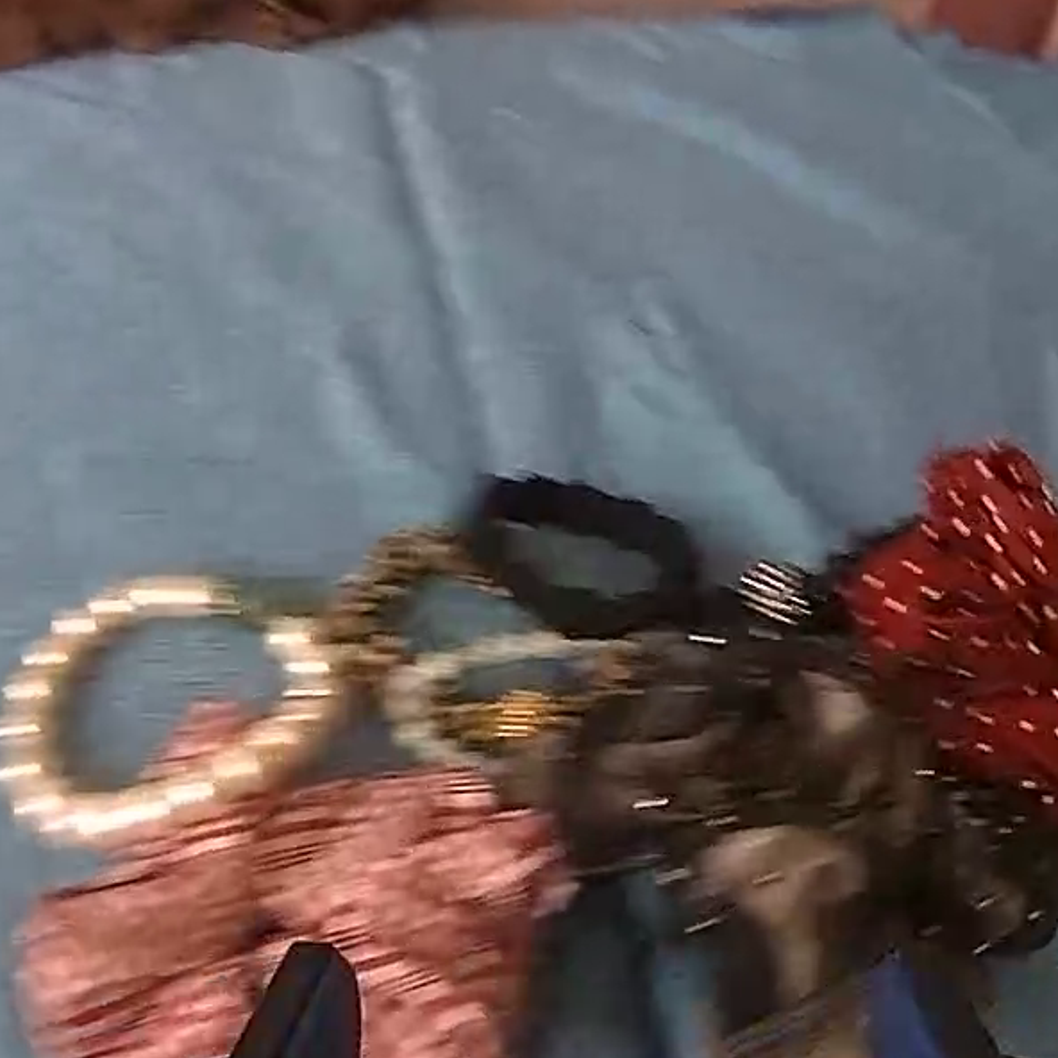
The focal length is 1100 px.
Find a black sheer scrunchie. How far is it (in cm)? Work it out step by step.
Location: (522, 503)
Endpoints: (462, 527), (702, 596)
Size in pixels = √((702 − 462)² + (596 − 527)²) = 250 px
True size ≈ 5.4 cm
Distance from the camera = focal length × true size / size in pixels = 1100 × 5.4 / 250 = 23.8 cm
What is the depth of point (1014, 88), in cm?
46.9
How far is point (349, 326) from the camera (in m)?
0.275
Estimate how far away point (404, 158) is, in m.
0.324
